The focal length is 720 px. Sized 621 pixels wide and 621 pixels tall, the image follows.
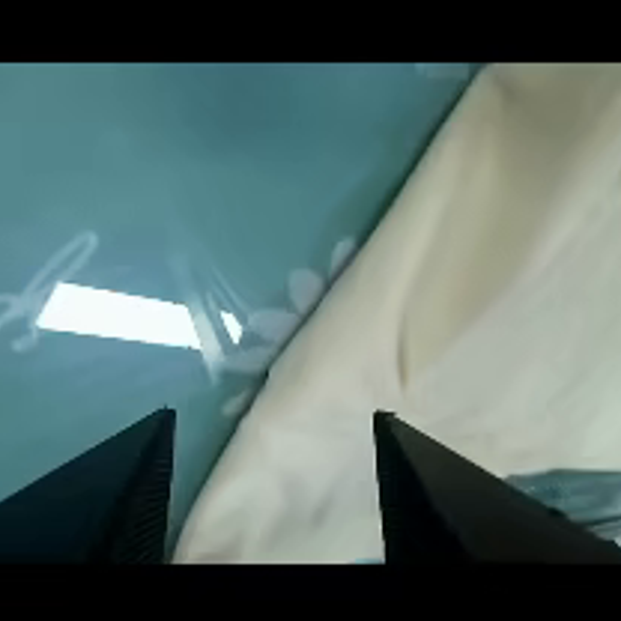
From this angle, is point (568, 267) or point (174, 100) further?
point (568, 267)

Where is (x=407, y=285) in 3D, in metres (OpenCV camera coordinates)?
(0.039, -0.010, 0.288)

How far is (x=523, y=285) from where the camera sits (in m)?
0.32

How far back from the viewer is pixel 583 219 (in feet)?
1.06

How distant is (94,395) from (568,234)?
211 millimetres

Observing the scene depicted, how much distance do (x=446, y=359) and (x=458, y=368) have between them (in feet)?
0.05

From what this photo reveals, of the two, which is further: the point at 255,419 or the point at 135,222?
the point at 255,419

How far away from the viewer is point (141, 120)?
0.19m

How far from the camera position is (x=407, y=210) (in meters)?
0.26

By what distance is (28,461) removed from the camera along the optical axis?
24.2cm

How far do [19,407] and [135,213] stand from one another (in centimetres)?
7.5

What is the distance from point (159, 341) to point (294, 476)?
11.5cm

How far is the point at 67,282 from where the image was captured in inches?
8.20

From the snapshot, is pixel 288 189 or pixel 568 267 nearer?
pixel 288 189

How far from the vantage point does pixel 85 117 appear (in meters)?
0.18

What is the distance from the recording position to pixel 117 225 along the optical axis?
0.21m

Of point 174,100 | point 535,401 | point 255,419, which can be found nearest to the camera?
point 174,100

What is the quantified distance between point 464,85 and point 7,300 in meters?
0.16

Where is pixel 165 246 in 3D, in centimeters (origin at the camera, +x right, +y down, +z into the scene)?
(-4.4, -2.0, 21.9)

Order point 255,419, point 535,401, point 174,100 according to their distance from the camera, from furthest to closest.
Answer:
point 535,401
point 255,419
point 174,100

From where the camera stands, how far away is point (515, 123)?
26.9cm

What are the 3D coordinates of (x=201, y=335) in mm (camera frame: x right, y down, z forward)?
(-38, 9, 249)
